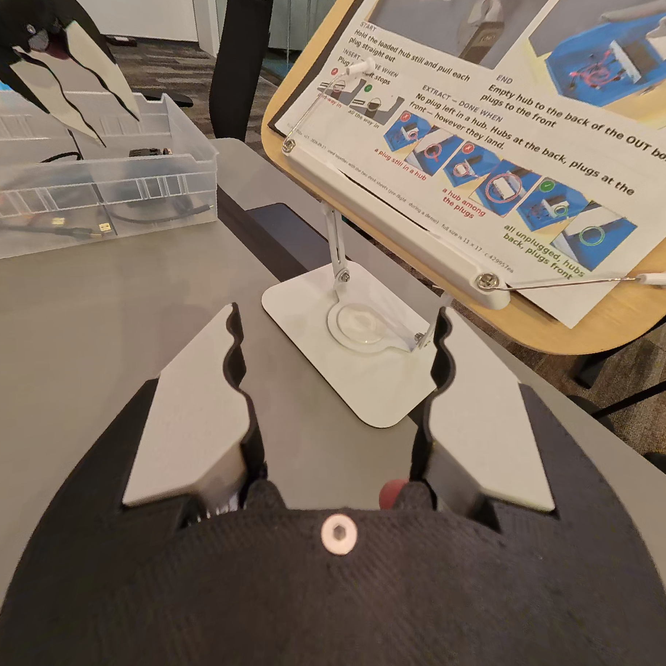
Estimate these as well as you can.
What is the direct line distance between the spot at x=549, y=148 and the spot at x=54, y=96, in mm?
=> 460 millimetres
How far does the spot at x=354, y=298 lie from the point of view of this shot, in mm?
=> 391 millimetres
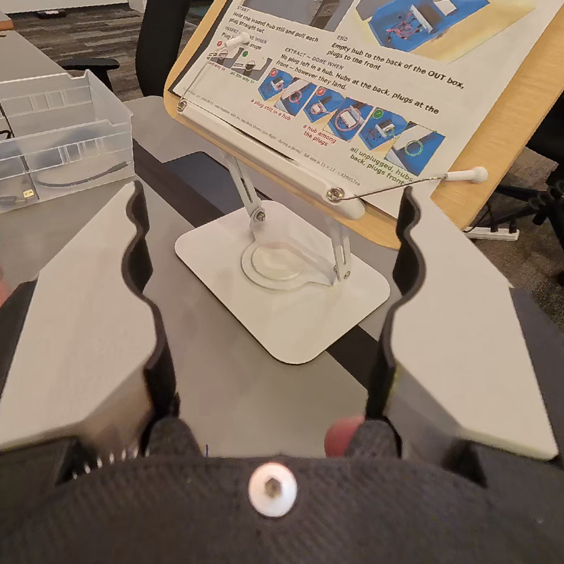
What is the direct line distance between the spot at x=461, y=384 and the spot at x=169, y=92, in mm?
=> 413 millimetres
How far does the spot at x=461, y=384 lie from the point of view of this shot, in mm?
=> 71 millimetres
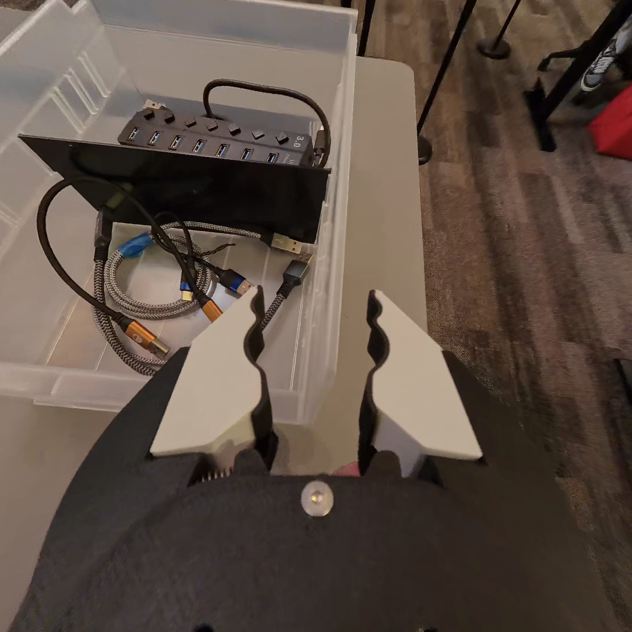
What is the direct line distance between the spot at x=469, y=117 and the spot at x=16, y=400, in mm?
=> 2288 millimetres
How far does the spot at x=443, y=36 lie from the point of view of this shot, in mm?
=> 2038 millimetres
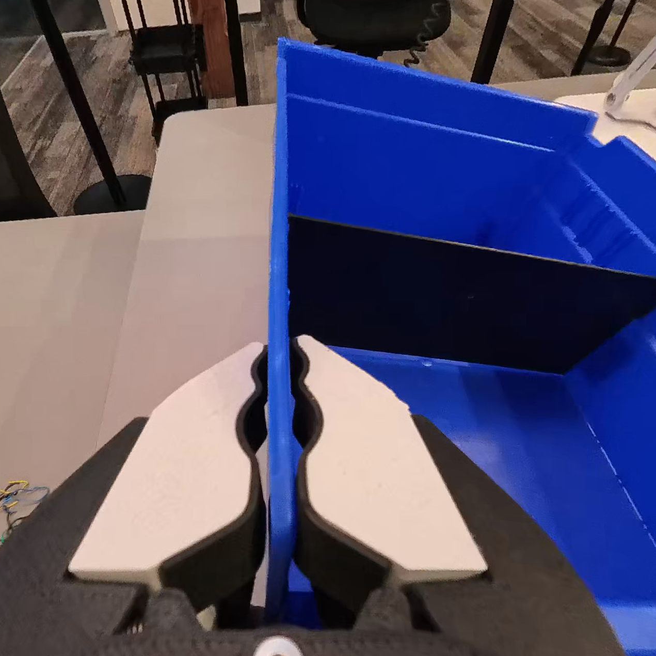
What is the direct line distance between the spot at x=67, y=417 and the spot at x=43, y=42, in mm?
=> 4094 millimetres
How far does the spot at x=592, y=11 lie from the point of view of this shot, in mm?
=> 3493 millimetres
